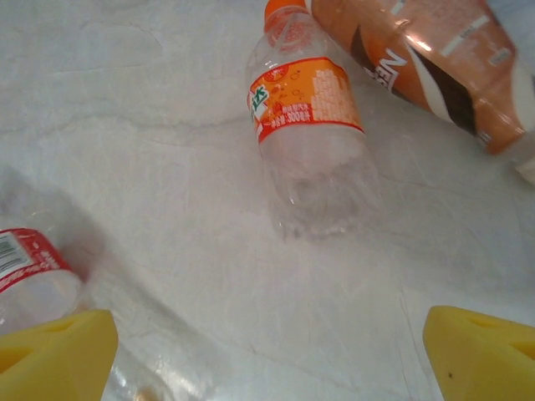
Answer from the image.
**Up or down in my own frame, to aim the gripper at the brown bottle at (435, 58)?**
up

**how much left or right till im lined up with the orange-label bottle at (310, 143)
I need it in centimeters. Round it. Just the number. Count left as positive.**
-2

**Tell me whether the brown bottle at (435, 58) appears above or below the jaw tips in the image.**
above

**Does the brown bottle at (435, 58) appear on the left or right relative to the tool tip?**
right

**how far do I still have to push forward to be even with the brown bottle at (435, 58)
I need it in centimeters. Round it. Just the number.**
10

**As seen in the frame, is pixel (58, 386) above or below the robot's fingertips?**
below

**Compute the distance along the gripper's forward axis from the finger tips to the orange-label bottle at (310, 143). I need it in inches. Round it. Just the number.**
3

